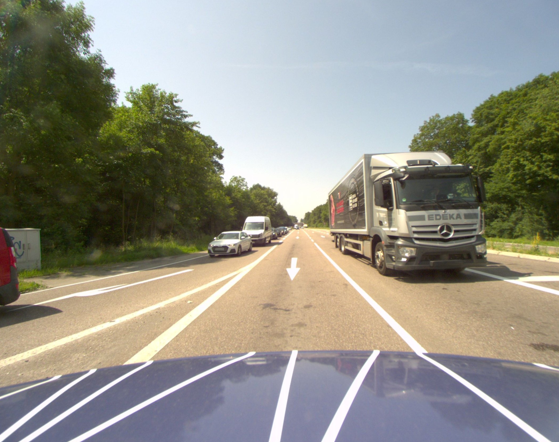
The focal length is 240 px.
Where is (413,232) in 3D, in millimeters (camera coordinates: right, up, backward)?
(3531, -297, -6063)

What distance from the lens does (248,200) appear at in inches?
2737

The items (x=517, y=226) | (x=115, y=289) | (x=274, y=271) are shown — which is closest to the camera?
(x=115, y=289)

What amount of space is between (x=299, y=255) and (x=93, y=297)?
9.23m

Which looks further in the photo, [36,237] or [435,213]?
[36,237]

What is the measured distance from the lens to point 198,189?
2692 cm

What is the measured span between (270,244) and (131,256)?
40.6ft

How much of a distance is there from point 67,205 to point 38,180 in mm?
2374

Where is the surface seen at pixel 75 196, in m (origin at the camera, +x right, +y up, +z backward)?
(-11.13, 1.31, -14.19)

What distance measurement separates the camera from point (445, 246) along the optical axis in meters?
5.95

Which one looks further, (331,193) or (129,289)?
(331,193)

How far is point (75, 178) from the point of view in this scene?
42.9ft

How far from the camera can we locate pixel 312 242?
22.7 metres

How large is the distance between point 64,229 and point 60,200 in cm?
279

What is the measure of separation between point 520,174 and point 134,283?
1251 inches

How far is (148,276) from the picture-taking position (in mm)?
9411

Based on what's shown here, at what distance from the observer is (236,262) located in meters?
11.9

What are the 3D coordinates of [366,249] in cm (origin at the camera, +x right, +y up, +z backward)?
(306, -98, -815)

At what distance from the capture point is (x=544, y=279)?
5865 millimetres

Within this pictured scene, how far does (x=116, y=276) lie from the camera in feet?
31.8

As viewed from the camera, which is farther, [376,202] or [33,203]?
[33,203]

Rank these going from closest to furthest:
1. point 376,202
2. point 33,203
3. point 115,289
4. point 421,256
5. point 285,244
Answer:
point 421,256
point 376,202
point 115,289
point 33,203
point 285,244

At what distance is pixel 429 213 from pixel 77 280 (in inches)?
455
